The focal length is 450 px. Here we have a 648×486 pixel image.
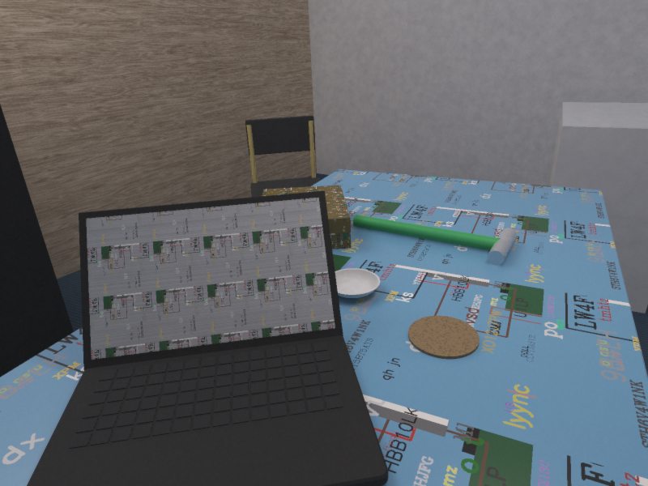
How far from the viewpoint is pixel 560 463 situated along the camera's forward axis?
1.314ft

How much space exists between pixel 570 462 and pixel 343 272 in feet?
1.31

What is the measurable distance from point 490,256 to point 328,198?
0.34 metres

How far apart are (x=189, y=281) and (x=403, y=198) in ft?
2.15

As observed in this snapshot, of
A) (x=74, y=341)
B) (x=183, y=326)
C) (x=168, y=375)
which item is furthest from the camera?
(x=74, y=341)

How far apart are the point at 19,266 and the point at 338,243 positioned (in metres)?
1.63

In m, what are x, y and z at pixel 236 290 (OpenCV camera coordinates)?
(-0.111, 0.060, 0.566)

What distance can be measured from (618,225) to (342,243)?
5.928ft

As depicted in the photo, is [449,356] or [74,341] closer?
[449,356]

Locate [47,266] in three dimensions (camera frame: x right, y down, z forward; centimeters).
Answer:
(-119.9, 10.0, 195.0)

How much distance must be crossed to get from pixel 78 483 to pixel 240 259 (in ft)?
0.93

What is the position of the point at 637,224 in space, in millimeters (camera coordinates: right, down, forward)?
(1414, -82, 2032)

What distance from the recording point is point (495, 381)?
0.50m

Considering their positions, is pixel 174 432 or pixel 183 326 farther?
pixel 183 326

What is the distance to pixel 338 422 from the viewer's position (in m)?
0.44

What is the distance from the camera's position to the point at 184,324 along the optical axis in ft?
1.81

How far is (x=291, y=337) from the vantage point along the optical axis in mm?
563

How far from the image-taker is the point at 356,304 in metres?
0.66

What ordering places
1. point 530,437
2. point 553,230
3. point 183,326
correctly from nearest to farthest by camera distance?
point 530,437 → point 183,326 → point 553,230

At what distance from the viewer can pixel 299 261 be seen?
1.906 ft

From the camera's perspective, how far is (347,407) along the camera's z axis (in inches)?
18.02

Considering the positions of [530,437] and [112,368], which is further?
[112,368]

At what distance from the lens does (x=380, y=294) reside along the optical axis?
68.1 cm
